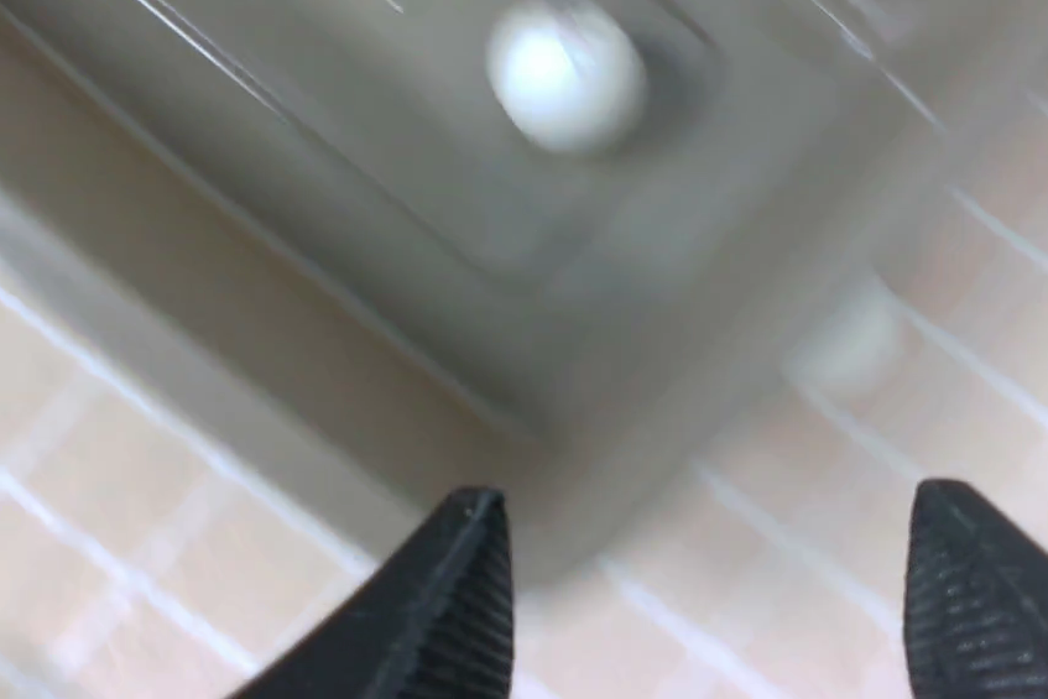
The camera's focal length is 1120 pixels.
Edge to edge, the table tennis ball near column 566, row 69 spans 0.04 metres.
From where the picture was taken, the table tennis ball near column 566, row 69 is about 0.29 metres away.
